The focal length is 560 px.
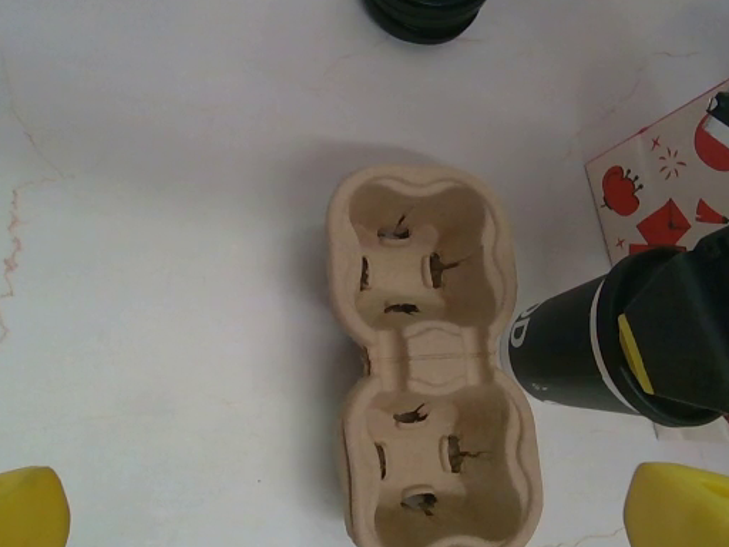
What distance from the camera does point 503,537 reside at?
283 millimetres

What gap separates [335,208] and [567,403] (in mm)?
198

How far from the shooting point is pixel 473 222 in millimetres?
328

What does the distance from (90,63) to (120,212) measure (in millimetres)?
92

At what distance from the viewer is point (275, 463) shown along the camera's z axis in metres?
0.303

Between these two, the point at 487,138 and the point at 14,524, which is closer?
the point at 14,524

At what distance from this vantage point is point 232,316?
0.313 meters

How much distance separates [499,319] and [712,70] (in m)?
0.376

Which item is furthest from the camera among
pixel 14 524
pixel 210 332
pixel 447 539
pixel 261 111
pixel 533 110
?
pixel 533 110

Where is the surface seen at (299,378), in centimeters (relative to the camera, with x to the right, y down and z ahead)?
(-3.7, 6.0, 31.9)

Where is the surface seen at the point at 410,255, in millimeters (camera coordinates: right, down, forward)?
(28, -11, 345)

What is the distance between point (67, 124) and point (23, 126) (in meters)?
0.022

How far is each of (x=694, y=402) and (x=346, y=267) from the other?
16.2cm

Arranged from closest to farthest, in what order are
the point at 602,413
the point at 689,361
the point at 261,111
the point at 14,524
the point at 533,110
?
the point at 14,524, the point at 689,361, the point at 261,111, the point at 602,413, the point at 533,110

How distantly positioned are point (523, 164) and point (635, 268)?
15.4 centimetres

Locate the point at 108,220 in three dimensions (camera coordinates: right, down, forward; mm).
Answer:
(-140, -29, 300)

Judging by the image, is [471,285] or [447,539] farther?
[471,285]

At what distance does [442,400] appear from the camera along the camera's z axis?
1.011 ft

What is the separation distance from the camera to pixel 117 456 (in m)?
0.276

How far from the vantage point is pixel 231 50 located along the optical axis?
350 mm

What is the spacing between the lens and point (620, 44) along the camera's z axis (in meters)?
0.479

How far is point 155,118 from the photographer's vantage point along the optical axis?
12.70 inches
